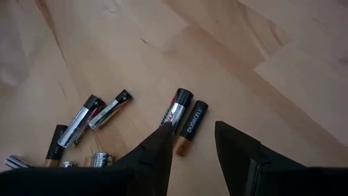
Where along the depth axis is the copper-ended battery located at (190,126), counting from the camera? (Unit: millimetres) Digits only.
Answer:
127
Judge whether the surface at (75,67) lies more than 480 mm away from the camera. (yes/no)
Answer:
No
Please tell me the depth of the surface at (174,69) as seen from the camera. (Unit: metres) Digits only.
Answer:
0.16
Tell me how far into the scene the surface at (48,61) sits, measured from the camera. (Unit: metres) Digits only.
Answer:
0.21
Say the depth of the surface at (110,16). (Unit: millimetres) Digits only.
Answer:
215
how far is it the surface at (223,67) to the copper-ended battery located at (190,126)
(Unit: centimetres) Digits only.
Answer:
6
